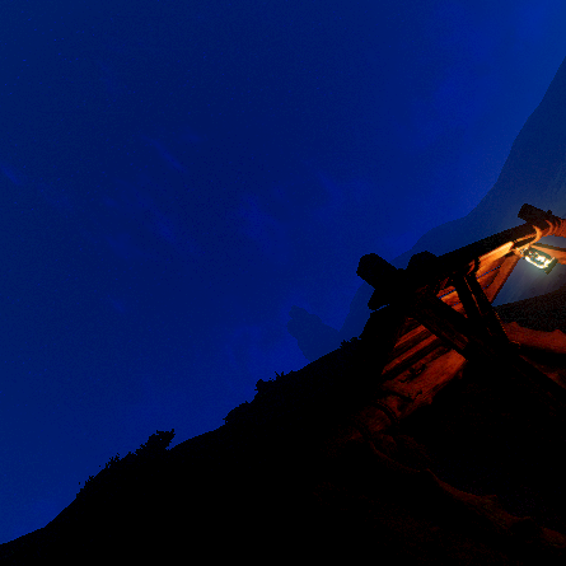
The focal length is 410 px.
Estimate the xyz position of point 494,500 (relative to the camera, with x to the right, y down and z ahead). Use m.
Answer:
(2.06, 2.10, 3.75)

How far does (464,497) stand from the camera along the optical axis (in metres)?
3.82

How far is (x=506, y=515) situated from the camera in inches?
141

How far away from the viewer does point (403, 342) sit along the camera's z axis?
5.49 m

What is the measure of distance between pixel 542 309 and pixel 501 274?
4068mm

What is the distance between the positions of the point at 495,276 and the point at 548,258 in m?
1.99

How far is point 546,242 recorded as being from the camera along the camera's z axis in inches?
2126

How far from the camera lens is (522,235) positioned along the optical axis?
558cm

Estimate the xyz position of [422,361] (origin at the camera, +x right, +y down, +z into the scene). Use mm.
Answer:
(2459, 1368, 6809)

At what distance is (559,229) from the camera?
670 cm

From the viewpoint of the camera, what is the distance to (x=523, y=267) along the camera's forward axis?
61.6 metres

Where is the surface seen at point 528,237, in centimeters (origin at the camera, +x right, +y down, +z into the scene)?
(357, -64, 569)

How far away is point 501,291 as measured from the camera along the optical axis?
221 feet

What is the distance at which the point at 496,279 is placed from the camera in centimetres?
718
